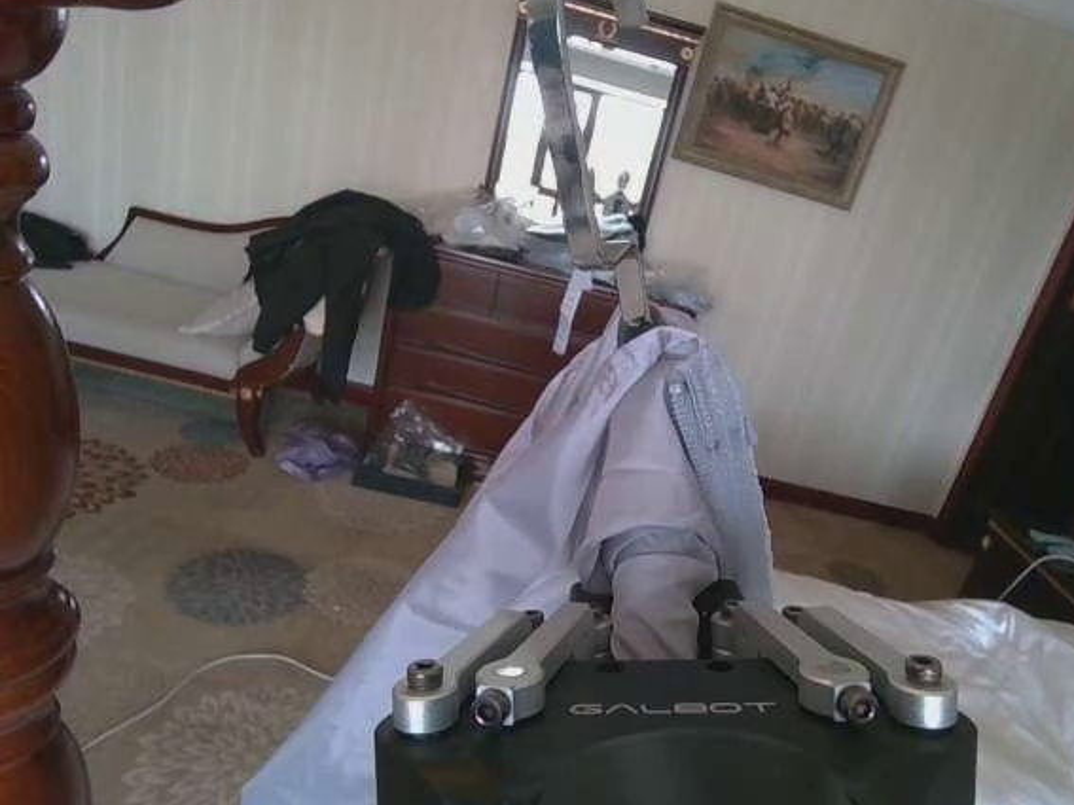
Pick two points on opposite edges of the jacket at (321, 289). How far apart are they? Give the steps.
Physical span ≈ 70.1 cm
Opposite edges: (262, 352), (398, 210)
Apparent span = √((398 − 262)² + (352 − 210)²) = 197 px
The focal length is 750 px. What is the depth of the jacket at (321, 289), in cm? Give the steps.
Depth = focal length × physical span / apparent span = 750 × 70.1 / 197 = 266.9 cm
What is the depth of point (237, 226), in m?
3.18
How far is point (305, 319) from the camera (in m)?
2.58
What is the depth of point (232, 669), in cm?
179.1
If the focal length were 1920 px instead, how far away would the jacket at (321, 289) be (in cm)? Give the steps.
Depth = focal length × physical span / apparent span = 1920 × 70.1 / 197 = 683.2 cm
